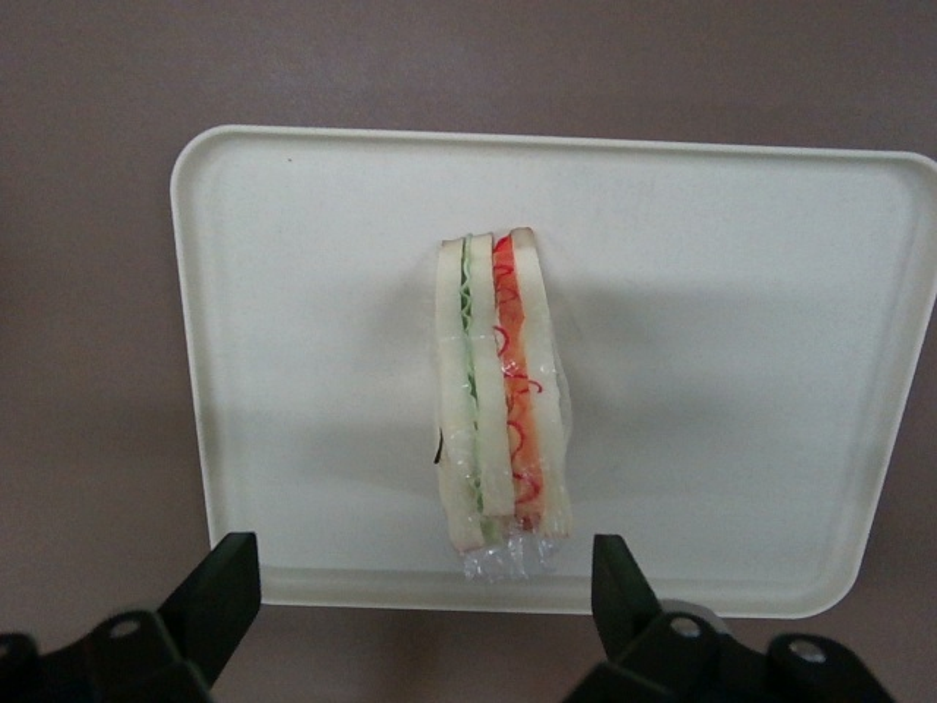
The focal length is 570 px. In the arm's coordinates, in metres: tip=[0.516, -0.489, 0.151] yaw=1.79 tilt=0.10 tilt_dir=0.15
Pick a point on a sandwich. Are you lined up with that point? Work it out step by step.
Sandwich: at (498, 399)
Going straight down, the gripper lands at: (442, 443)
Offset right in the image ≈ 0.023 m
Offset up in the image ≈ 0.015 m
Image right, in the arm's axes = (cos(yaw), sin(yaw)) = (cos(1.79), sin(1.79)) = (-0.217, 0.976)
Image up, in the arm's axes = (-sin(yaw), cos(yaw)) = (-0.976, -0.217)
Move = offset right × image right + offset up × image up = 0.023 × (-0.217, 0.976) + 0.015 × (-0.976, -0.217) = (-0.020, 0.019) m
Goal = tip + move = (0.516, -0.489) + (-0.020, 0.019) = (0.496, -0.470) m
Length of the move = √((-0.020)² + 0.019²) = 0.028 m
Lined up (within 0.02 m)? 0.028 ≥ 0.02, so no
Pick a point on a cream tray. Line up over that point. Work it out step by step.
Cream tray: at (293, 293)
Going straight down, the gripper lands at: (442, 443)
Offset right in the image ≈ -0.079 m
Offset up in the image ≈ 0.049 m
Image right, in the arm's axes = (cos(yaw), sin(yaw)) = (cos(1.79), sin(1.79)) = (-0.217, 0.976)
Image up, in the arm's axes = (-sin(yaw), cos(yaw)) = (-0.976, -0.217)
Move = offset right × image right + offset up × image up = -0.079 × (-0.217, 0.976) + 0.049 × (-0.976, -0.217) = (-0.031, -0.088) m
Goal = tip + move = (0.516, -0.489) + (-0.031, -0.088) = (0.485, -0.577) m
Length of the move = √((-0.031)² + (-0.088)²) = 0.093 m
Lined up to begin with (within 0.02 m)? 0.093 ≥ 0.02, so no
